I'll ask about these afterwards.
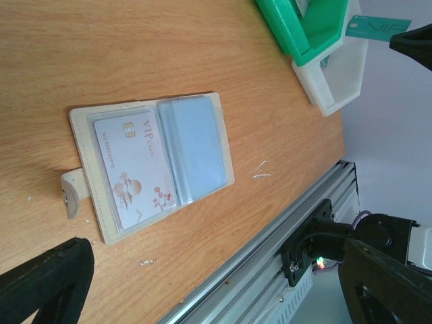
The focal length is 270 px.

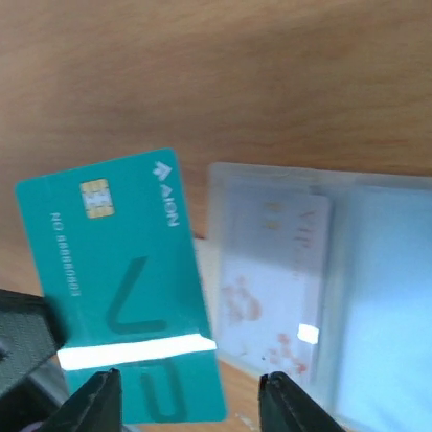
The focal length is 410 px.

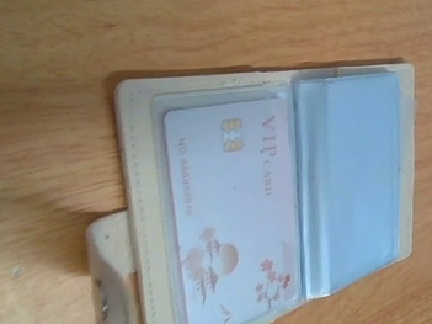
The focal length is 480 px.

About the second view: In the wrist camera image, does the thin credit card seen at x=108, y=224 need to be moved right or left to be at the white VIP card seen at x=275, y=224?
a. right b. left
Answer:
a. right
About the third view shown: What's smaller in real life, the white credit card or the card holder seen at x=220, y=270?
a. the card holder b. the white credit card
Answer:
b. the white credit card
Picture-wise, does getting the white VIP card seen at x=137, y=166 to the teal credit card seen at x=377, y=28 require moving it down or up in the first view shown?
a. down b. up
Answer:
b. up
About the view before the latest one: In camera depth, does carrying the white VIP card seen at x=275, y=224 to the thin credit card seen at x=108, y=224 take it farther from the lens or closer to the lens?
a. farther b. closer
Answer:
b. closer
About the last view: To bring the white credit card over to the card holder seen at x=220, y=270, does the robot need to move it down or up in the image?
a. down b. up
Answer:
a. down
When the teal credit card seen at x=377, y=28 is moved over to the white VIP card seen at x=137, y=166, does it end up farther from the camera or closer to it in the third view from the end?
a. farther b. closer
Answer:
b. closer
